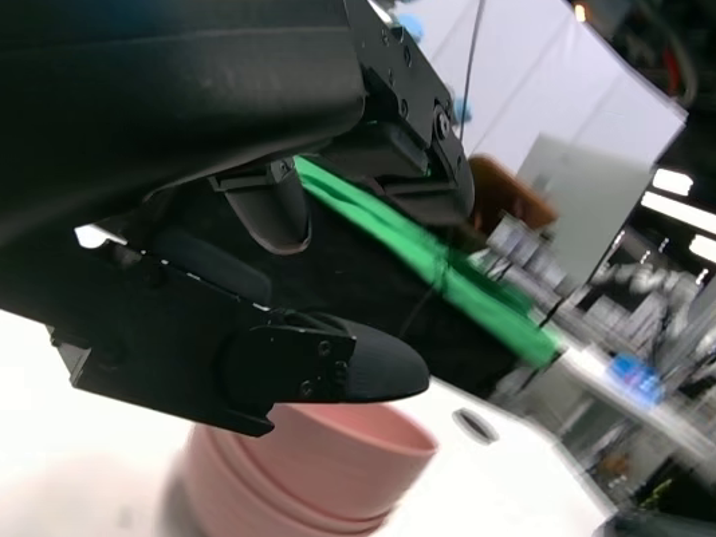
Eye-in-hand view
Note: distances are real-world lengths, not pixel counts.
(1) how far apart the spot at pixel [583, 214] and the spot at pixel [531, 164]
Reply in plain English.
Solution: Straight-line distance, the spot at pixel [583, 214] to the spot at pixel [531, 164]: 0.36 m.
(2) depth from camera for the spot at pixel [518, 121]
Use a full sentence.
Solution: The camera is separated from the spot at pixel [518, 121] by 2.53 m.
(3) What is the distance between the spot at pixel [561, 181] and the spot at pixel [510, 376], measured point to point? Use a full sentence.
Solution: The 3D distance between the spot at pixel [561, 181] and the spot at pixel [510, 376] comes to 0.83 m.
(4) farther from camera: the spot at pixel [590, 165] than the spot at pixel [510, 376]?
Solution: Yes.
(5) At what distance from the camera does the spot at pixel [531, 164] appear? Use a full sentence.
Solution: In camera coordinates, the spot at pixel [531, 164] has a depth of 1.87 m.
